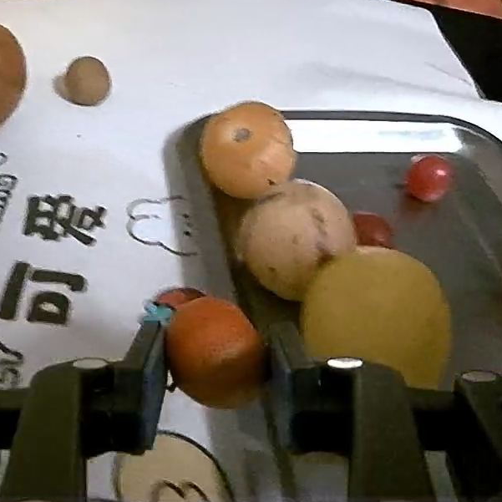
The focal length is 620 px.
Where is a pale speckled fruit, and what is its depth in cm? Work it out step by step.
Position in the image: (296, 228)
Endpoints: (253, 274), (335, 197)
Apparent span = √((335 − 253)² + (274 − 197)²) = 112 px
Actual span ≈ 4.7 cm
Distance = focal length × actual span / apparent span = 620 × 4.7 / 112 = 26.0 cm
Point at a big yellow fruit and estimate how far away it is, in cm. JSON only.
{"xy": [375, 303], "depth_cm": 20.0}
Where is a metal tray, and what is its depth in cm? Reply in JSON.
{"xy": [495, 213], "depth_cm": 32.9}
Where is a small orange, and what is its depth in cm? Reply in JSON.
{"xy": [212, 345], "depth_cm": 13.8}
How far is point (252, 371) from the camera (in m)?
0.137
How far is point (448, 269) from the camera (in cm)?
29.1
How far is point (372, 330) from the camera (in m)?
0.197
